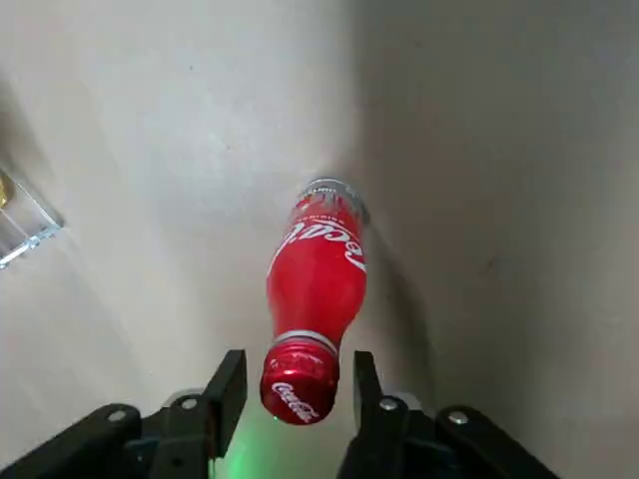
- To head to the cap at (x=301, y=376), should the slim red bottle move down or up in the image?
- Down.
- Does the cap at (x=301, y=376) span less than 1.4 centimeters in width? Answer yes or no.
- No.
